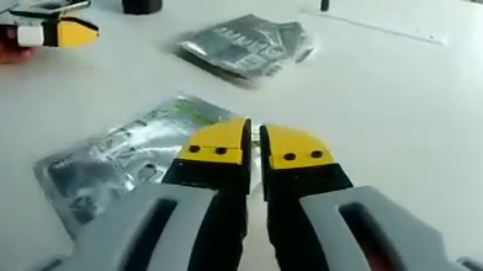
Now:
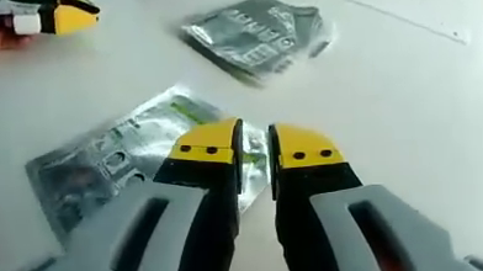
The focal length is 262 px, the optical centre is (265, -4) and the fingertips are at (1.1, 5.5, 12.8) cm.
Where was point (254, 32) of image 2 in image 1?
[243, 45]
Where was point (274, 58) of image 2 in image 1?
[263, 64]
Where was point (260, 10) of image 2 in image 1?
[247, 27]
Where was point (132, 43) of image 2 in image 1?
[130, 59]
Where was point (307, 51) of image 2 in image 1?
[293, 57]
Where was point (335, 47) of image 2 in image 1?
[319, 54]
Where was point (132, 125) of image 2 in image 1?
[139, 124]
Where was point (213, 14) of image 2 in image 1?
[204, 31]
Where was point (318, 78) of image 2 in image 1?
[306, 79]
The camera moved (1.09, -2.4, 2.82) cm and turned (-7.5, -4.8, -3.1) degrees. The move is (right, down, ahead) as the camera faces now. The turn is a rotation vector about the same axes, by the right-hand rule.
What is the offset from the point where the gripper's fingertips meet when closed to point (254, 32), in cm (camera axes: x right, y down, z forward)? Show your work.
Same point in image 1: (243, 45)
Lens distortion: small
Without the rotation = (243, 45) rotated by (7.5, 4.8, 3.1) degrees = (264, 9)
Shift in y = 9 - 32 = -23 px
Pixels from centre = 9 - (-4) = 13 px
Depth = (focal length · move down - pixels from centre · move ahead) / shift = (262 · (-2.4) - 13 · 2.82) / (-23) = (-628.8 - 36.66) / (-23) = -665.46 / (-23) = 28.9 cm
Right of the camera = (x - centre x) · depth / focal length = (254 - 265) · 28.9 / 262 = -1.2 cm
Down from the camera = (y - centre y) · depth / focal length = (32 - (-4)) · 28.9 / 262 = 4.0 cm
From the fingertips = (right, down, depth) - fingertips = (-1.2, 4.0, 28.9) - (1.1, 5.5, 12.8) = (-2.3, -1.5, 16.1) cm
Would the fingertips close on that exact spot? no
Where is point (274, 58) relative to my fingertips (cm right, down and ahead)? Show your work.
Same point in image 1: (263, 64)
Lens distortion: small
Without the rotation = (263, 64) rotated by (7.5, 4.8, 3.1) degrees = (282, 29)
Shift in y = 29 - 58 = -29 px
Pixels from centre = 29 - (-4) = 33 px
Depth = (focal length · move down - pixels from centre · move ahead) / shift = (262 · (-2.4) - 33 · 2.82) / (-29) = (-628.8 - 93.06) / (-29) = -721.86 / (-29) = 24.9 cm
Right of the camera ≈ 0.8 cm
Down from the camera ≈ 6.1 cm
From the fingertips = (right, down, depth) - fingertips = (0.8, 6.1, 24.9) - (1.1, 5.5, 12.8) = (-0.3, 0.6, 12.1) cm
Would the fingertips close on that exact spot? no
